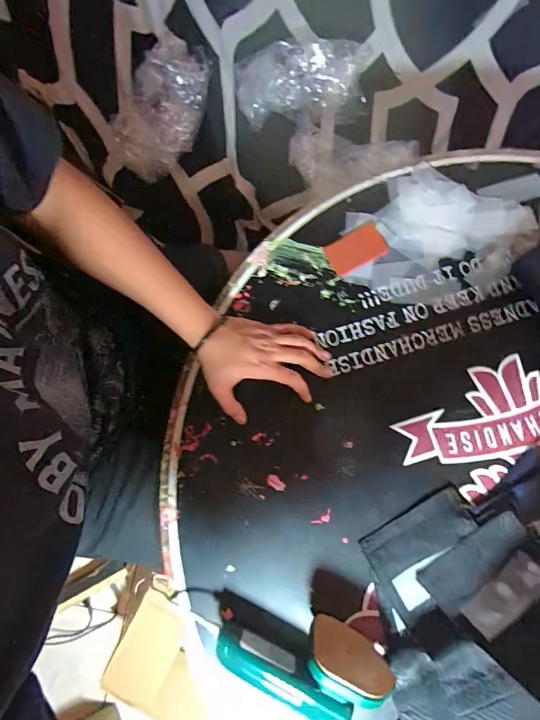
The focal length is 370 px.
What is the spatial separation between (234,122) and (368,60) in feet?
1.133

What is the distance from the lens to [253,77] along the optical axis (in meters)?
0.875

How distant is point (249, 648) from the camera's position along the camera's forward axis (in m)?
0.407

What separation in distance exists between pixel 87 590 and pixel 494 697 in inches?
34.28

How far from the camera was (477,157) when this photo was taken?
584 mm

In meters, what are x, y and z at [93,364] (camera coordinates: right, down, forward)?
(-0.220, 0.006, 0.457)

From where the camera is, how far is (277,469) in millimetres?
485

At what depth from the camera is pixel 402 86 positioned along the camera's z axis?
88.7 cm

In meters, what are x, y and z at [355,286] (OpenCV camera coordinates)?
(0.125, -0.107, 0.537)

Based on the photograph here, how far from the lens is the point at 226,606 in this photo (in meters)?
0.453

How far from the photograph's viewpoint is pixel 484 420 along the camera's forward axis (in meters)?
0.492

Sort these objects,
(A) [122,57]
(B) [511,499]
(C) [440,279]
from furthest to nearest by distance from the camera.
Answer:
1. (A) [122,57]
2. (C) [440,279]
3. (B) [511,499]

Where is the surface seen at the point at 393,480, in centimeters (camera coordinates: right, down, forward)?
(15.9, 15.6, 47.6)

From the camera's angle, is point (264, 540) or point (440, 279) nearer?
point (264, 540)

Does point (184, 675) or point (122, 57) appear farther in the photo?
point (122, 57)

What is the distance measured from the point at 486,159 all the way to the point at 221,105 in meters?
0.638

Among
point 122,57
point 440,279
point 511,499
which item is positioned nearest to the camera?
point 511,499

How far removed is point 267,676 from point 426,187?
68.6 cm

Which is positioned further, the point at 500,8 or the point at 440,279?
the point at 500,8

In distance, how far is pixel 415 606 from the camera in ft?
1.432

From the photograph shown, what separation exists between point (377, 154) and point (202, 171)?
16.48 inches

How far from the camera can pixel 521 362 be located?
509mm

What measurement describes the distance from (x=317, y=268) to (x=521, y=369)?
0.317 meters
